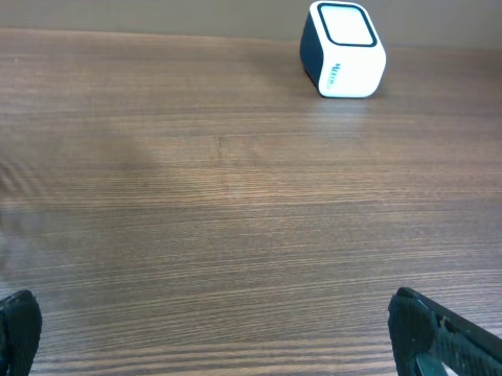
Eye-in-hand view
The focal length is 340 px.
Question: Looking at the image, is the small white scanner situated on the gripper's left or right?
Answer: It's right for the small white scanner.

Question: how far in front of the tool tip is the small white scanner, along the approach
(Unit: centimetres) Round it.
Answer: Roughly 39 cm.

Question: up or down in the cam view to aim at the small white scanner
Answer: It has to go up to point at the small white scanner.

